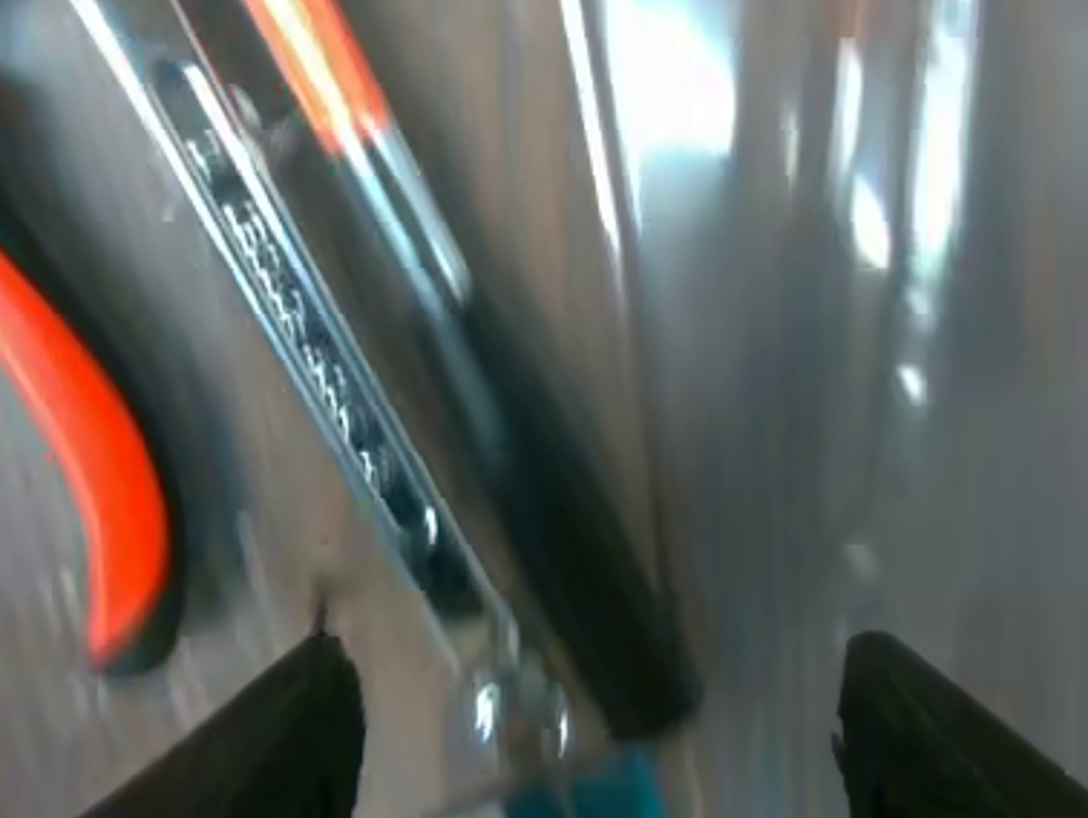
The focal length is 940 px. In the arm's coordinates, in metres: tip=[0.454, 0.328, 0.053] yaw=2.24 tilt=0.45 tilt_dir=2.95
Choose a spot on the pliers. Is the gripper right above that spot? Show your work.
Pliers: at (30, 347)
Going straight down, the gripper lands at: (474, 542)
Error right in the picture ≈ -0.058 m
Error up in the picture ≈ 0.033 m
Picture right, in the arm's axes = (cos(yaw), sin(yaw)) = (cos(2.24), sin(2.24)) = (-0.620, 0.784)
Picture up, in the arm's axes = (-sin(yaw), cos(yaw)) = (-0.784, -0.620)
Move = error right × picture right + error up × picture up = -0.058 × (-0.620, 0.784) + 0.033 × (-0.784, -0.620) = (0.010, -0.066) m
Goal = tip + move = (0.454, 0.328) + (0.010, -0.066) = (0.464, 0.262) m
Length of the move = √(0.010² + (-0.066)²) = 0.067 m
Lined up (within 0.02 m)? 0.067 ≥ 0.02, so no
